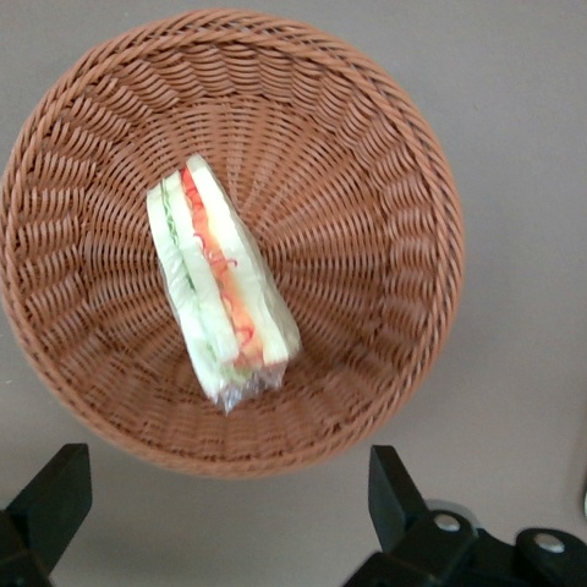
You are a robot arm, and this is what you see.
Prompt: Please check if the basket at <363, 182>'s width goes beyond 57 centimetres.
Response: No.

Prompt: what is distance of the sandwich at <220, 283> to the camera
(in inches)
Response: About 10.4 inches.

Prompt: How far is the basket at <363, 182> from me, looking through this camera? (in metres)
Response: About 0.320 metres.

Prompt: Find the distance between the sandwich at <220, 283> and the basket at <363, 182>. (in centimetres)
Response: About 12.7 centimetres.

